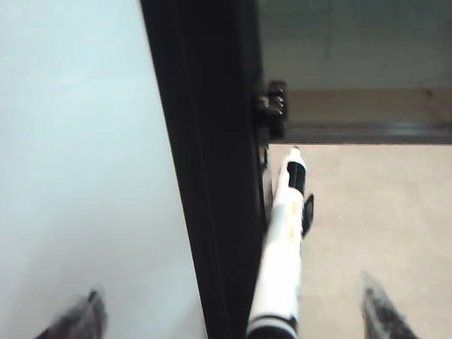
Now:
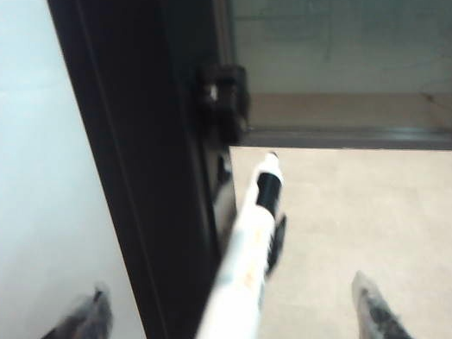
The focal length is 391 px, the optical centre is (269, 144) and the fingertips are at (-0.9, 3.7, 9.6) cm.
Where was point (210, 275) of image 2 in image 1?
[260, 236]
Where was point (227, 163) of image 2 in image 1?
[269, 154]
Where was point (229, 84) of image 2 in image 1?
[275, 95]
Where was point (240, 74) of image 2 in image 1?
[282, 87]
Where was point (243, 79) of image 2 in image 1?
[284, 91]
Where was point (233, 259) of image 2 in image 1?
[278, 223]
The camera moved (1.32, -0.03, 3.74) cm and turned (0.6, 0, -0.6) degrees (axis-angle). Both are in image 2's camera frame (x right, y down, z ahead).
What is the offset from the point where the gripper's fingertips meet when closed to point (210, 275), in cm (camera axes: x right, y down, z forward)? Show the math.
Match in image 1: (260, 236)
Lens distortion: small
Without the rotation = (260, 236) rotated by (-0.6, 0, 0.6) degrees = (259, 240)
Parallax in x = 259 - 210 = 49 px
Pixels from centre = 259 - 269 = -10 px
Depth = (focal length · move right - pixels from centre · move ahead) / parallax = (391 · 1.32 - (-10) · 3.74) / 49 = (516.12 - (-37.4)) / 49 = 553.52 / 49 = 11.3 cm
Right of the camera = (x - centre x) · depth / focal length = (210 - 269) · 11.3 / 391 = -1.7 cm
Down from the camera = (y - centre y) · depth / focal length = (275 - 144) · 11.3 / 391 = 3.8 cm
Offset = (right, down, depth) - fingertips = (-1.7, 3.8, 11.3) - (-0.9, 3.7, 9.6) = (-0.8, 0.1, 1.7) cm
Is that point where the fingertips would close? maybe
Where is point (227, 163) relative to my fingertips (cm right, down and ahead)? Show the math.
Match in image 1: (269, 154)
Lens distortion: small
Without the rotation = (269, 154) rotated by (-0.6, 0, 0.6) degrees = (269, 158)
Parallax in x = 269 - 227 = 42 px
Pixels from centre = 269 - 269 = 0 px
Depth = (focal length · move right - pixels from centre · move ahead) / parallax = (391 · 1.32 - 0 · 3.74) / 42 = (516.12 - 0) / 42 = 516.12 / 42 = 12.3 cm
Right of the camera = (x - centre x) · depth / focal length = (227 - 269) · 12.3 / 391 = -1.3 cm
Down from the camera = (y - centre y) · depth / focal length = (163 - 144) · 12.3 / 391 = 0.6 cm
Offset = (right, down, depth) - fingertips = (-1.3, 0.6, 12.3) - (-0.9, 3.7, 9.6) = (-0.4, -3.1, 2.7) cm
Is that point where the fingertips would close? no
